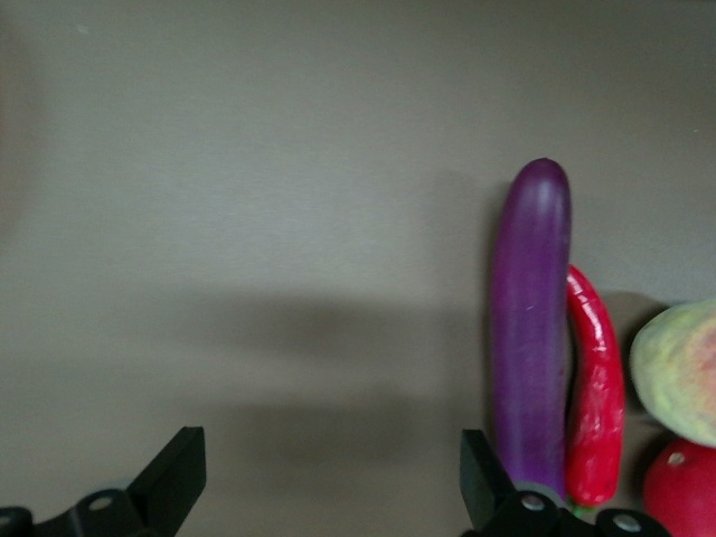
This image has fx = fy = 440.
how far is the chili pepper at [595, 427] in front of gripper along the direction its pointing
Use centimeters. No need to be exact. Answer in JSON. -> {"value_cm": 8}
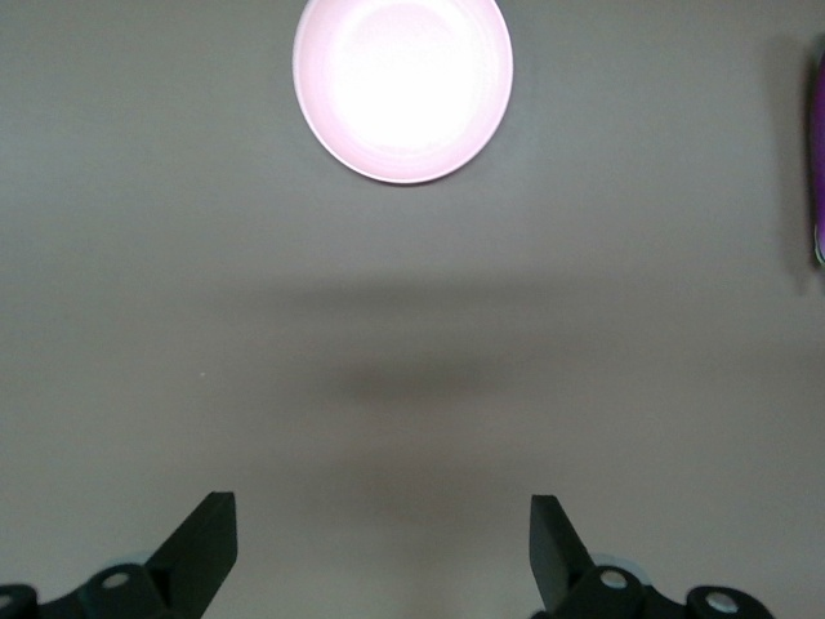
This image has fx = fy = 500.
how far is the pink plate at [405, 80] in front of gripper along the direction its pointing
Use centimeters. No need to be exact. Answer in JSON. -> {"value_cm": 32}
